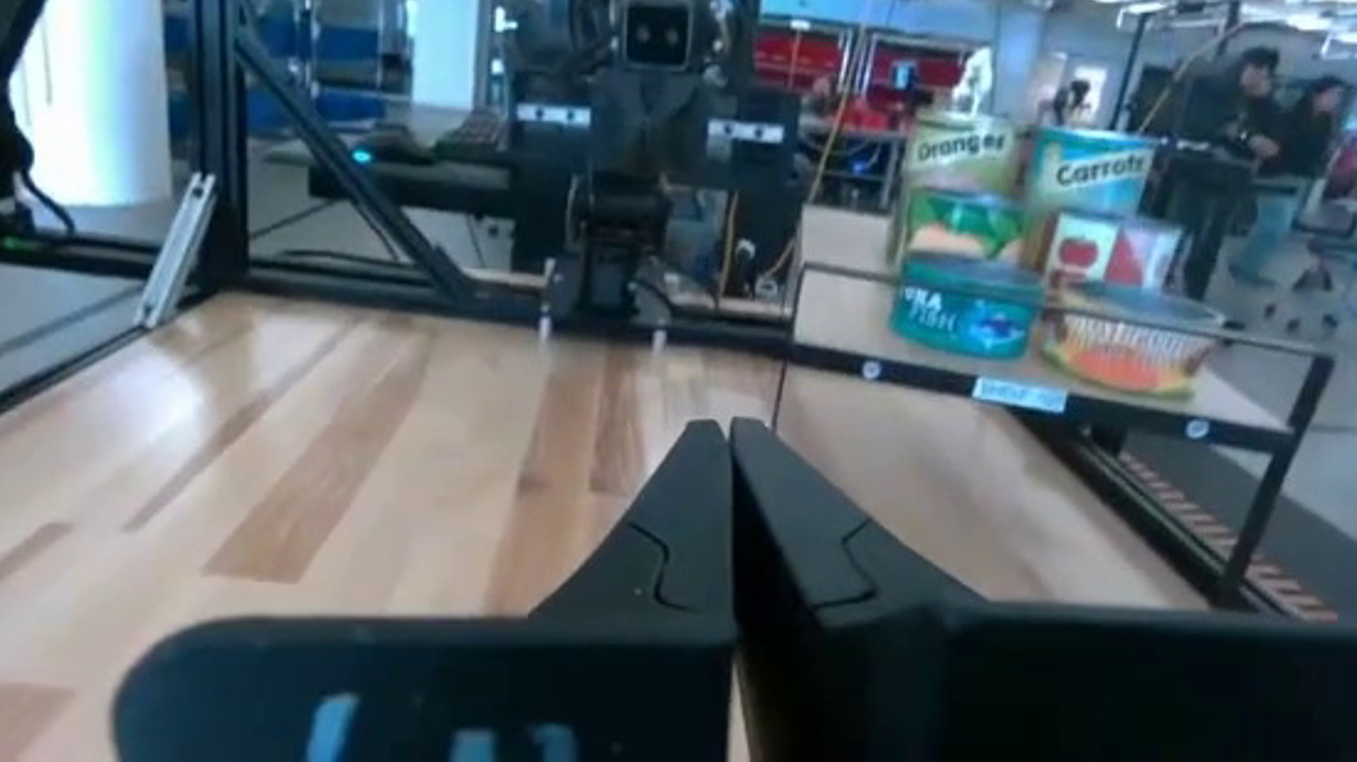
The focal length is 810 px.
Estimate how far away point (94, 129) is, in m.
3.523
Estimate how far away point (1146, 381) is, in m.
0.331
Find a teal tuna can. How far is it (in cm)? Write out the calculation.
Position in the image: (968, 302)
Edges: (898, 292), (1036, 320)
Apparent span = √((1036 - 898)² + (320 - 292)²) = 141 px
Physical span ≈ 5.9 cm
Distance = focal length · physical span / apparent span = 810 · 5.9 / 141 = 33.9 cm
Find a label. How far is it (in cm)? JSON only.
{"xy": [1007, 393], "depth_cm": 32.8}
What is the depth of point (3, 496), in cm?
41.5
